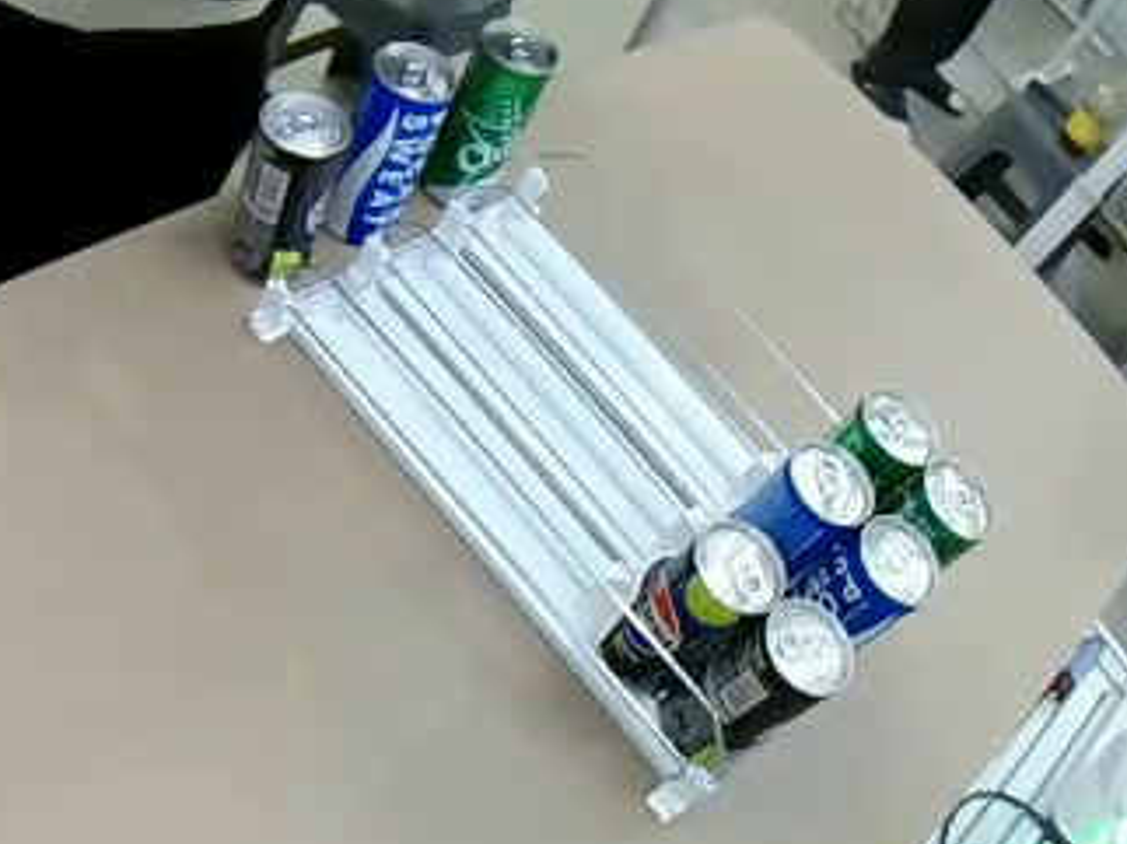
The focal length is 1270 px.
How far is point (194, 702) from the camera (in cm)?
62.9
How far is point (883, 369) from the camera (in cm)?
90.3
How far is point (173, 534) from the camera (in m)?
0.665
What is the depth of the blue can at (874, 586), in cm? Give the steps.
Real size: about 5.1 cm
Opposite edges: (838, 542), (901, 618)
Apparent size = sqrt((901 - 838)^2 + (618 - 542)^2) = 99 px
Depth = focal length * real size / apparent size = 1270 * 5.1 / 99 = 65.4 cm
